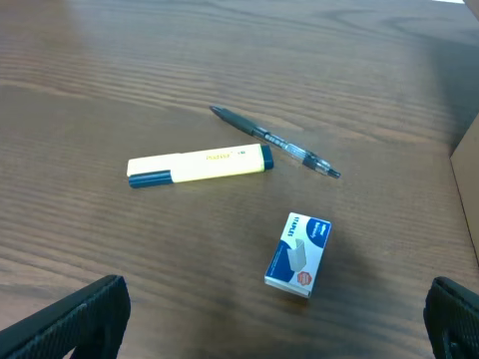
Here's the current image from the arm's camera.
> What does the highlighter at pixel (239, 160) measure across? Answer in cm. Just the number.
2.3
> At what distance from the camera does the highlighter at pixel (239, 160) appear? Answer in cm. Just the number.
26.7
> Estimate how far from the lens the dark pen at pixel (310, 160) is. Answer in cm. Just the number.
27.9
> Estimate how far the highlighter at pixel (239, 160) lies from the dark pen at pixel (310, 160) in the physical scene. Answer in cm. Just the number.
6.1
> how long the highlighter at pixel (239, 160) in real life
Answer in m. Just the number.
0.116
